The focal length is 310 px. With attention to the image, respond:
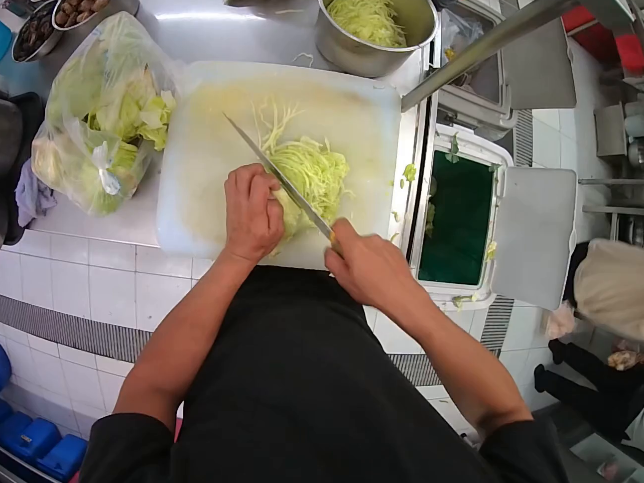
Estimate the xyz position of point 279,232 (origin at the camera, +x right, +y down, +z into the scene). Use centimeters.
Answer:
(-5.7, -1.2, 41.1)

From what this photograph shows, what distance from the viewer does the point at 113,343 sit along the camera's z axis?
1.329 meters

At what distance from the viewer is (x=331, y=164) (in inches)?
18.99

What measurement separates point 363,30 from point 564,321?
2009 mm

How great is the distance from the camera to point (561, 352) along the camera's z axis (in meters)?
1.596

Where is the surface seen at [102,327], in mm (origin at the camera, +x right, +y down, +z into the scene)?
(-1186, 449, 1299)

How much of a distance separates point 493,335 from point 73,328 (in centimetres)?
252.3

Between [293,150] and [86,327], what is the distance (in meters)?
1.608

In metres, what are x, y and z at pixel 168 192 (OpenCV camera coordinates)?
(-0.255, -0.085, 0.463)

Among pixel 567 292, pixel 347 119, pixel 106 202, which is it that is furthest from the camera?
pixel 567 292

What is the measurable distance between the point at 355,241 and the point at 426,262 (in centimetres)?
70.0

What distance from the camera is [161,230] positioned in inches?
18.47

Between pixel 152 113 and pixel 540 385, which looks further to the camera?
pixel 540 385

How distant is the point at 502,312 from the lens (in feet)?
5.335

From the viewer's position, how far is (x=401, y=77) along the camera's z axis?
52.2cm

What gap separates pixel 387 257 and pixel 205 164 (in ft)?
1.056

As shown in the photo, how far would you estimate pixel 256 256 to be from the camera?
42.1 centimetres

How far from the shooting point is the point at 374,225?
51.9cm

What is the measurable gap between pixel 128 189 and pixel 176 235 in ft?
0.377

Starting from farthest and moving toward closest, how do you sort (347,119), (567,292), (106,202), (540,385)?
(540,385) > (567,292) > (347,119) > (106,202)

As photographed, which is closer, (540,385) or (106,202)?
(106,202)

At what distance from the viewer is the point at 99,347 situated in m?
1.283

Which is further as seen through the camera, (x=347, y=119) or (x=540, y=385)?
(x=540, y=385)
